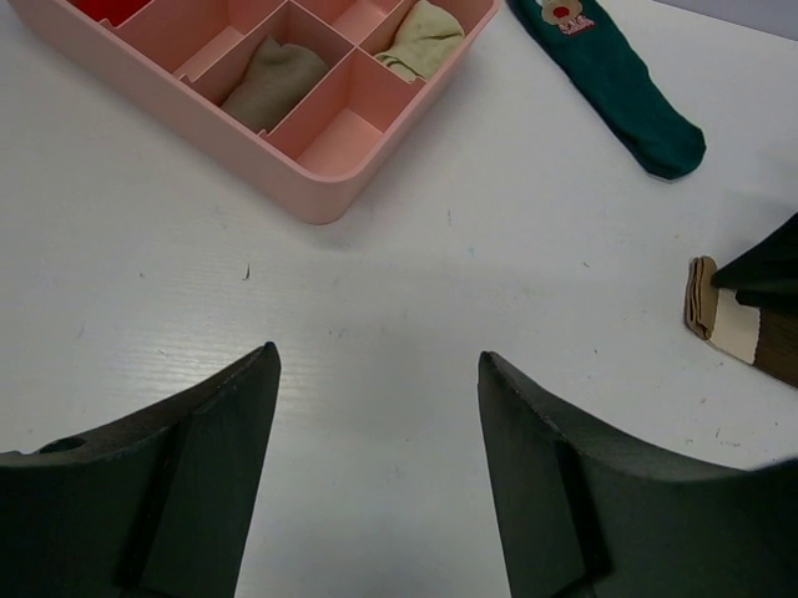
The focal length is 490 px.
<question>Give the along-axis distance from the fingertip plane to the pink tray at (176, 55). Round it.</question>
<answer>30 centimetres from the fingertips.</answer>
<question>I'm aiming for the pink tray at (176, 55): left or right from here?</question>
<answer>Left, that's it.</answer>
